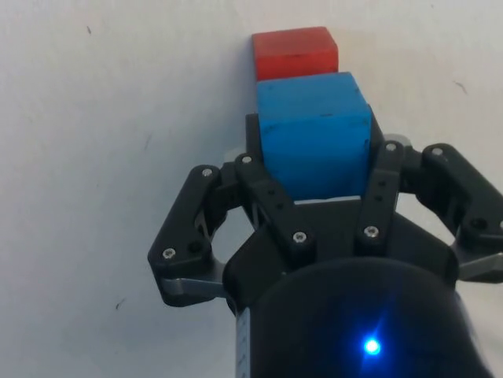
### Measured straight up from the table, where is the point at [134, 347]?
0.0 cm

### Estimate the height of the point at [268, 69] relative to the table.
5.3 cm

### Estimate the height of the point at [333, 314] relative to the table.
24.5 cm

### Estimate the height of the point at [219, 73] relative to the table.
0.0 cm

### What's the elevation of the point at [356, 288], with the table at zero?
23.8 cm

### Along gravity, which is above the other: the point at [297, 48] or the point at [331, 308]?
The point at [331, 308]

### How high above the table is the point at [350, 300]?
24.2 cm

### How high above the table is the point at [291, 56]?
5.3 cm

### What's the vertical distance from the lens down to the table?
32.2 cm

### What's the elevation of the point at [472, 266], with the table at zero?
21.3 cm

